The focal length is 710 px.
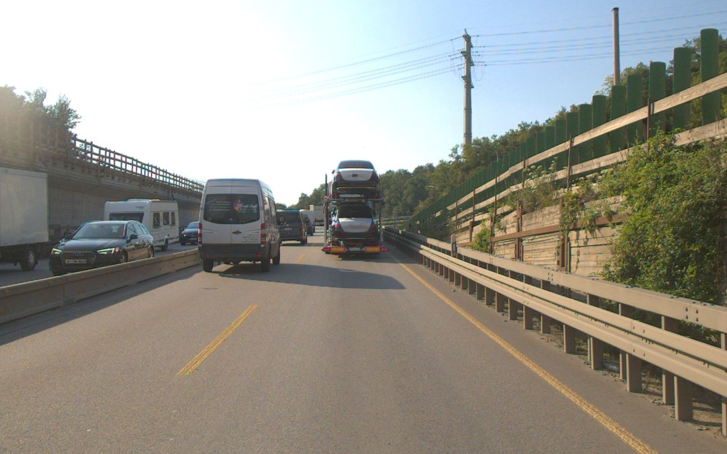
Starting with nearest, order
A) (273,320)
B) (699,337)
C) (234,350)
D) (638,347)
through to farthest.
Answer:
(699,337), (638,347), (234,350), (273,320)

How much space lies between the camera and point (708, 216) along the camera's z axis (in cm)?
713

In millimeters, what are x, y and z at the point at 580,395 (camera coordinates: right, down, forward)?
(1983, 1468, 6487)

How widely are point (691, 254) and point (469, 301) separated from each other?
22.4 feet

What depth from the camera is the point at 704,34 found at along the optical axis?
26.9 feet

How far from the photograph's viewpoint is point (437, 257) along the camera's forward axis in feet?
68.1

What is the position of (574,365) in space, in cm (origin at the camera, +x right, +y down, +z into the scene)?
(235, 147, 792)

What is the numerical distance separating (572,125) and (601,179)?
8.15ft

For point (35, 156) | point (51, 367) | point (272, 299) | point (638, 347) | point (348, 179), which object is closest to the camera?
point (638, 347)

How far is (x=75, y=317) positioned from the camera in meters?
11.2

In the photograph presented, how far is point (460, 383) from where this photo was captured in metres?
7.01

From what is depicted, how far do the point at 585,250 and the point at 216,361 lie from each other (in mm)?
5872

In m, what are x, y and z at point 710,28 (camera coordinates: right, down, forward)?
(4.03, -2.20, 8.20)

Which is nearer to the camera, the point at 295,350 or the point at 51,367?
the point at 51,367

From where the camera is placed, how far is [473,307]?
43.5ft

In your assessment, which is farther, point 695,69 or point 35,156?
point 35,156

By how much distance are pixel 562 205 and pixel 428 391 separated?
6114 mm

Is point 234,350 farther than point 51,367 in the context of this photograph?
Yes

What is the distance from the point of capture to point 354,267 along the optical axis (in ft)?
77.0

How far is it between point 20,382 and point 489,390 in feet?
14.8

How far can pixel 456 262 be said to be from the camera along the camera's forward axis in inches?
701

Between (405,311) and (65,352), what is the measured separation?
5894 millimetres

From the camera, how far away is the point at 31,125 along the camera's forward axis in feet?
112
